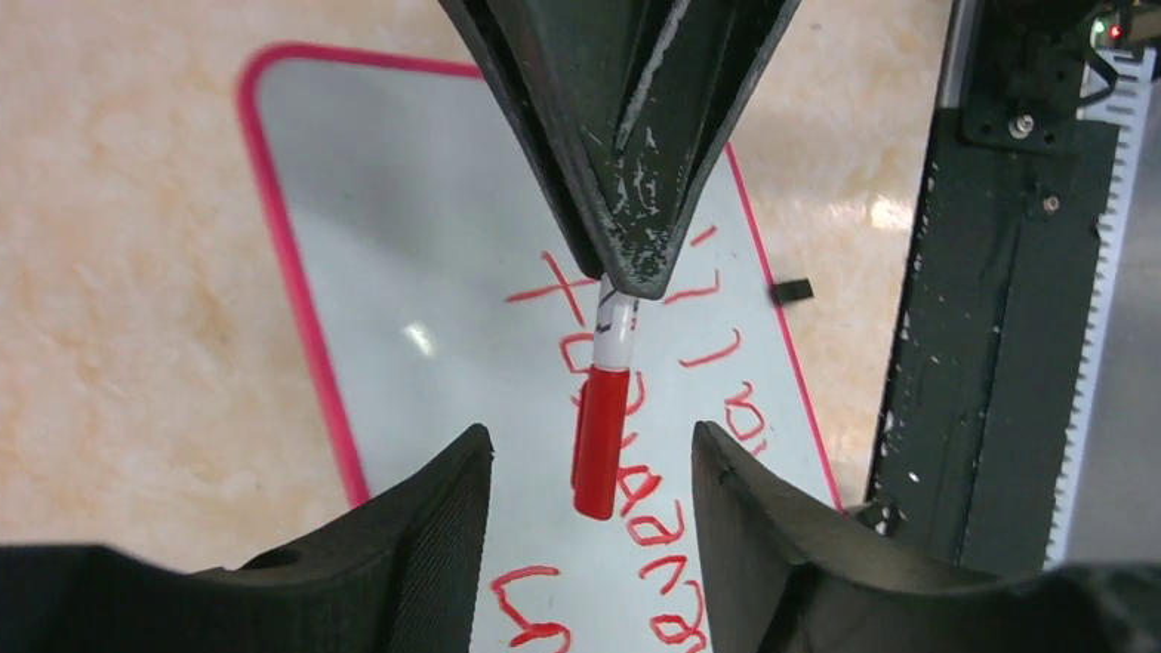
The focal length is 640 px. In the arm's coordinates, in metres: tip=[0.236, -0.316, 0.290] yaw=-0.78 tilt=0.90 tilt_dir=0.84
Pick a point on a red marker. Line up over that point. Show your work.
Red marker: at (601, 410)
Going straight down, the gripper lands at: (595, 432)
Gap right in the picture ≈ 0.001 m
Gap up in the picture ≈ 0.006 m
Picture right, in the arm's axes = (cos(yaw), sin(yaw)) = (cos(-0.78), sin(-0.78)) = (0.711, -0.703)
Picture up, in the arm's axes = (-sin(yaw), cos(yaw)) = (0.703, 0.711)
Move = gap right × picture right + gap up × picture up = 0.001 × (0.711, -0.703) + 0.006 × (0.703, 0.711) = (0.005, 0.004) m
Target = tip + move = (0.236, -0.316) + (0.005, 0.004) = (0.241, -0.312) m
Distance to move = √(0.005² + 0.004²) = 0.006 m
Lined up before moving (within 0.02 m)? 0.006 < 0.02, so yes
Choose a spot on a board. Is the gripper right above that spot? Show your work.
Board: at (445, 296)
Going straight down, the gripper lands at: (595, 432)
Gap right in the picture ≈ -0.058 m
Gap up in the picture ≈ 0.043 m
Picture right, in the arm's axes = (cos(yaw), sin(yaw)) = (cos(-0.78), sin(-0.78)) = (0.711, -0.703)
Picture up, in the arm's axes = (-sin(yaw), cos(yaw)) = (0.703, 0.711)
Move = gap right × picture right + gap up × picture up = -0.058 × (0.711, -0.703) + 0.043 × (0.703, 0.711) = (-0.011, 0.071) m
Target = tip + move = (0.236, -0.316) + (-0.011, 0.071) = (0.225, -0.245) m
Distance to move = √((-0.011)² + 0.071²) = 0.072 m
Lined up (within 0.02 m)? 0.072 ≥ 0.02, so no
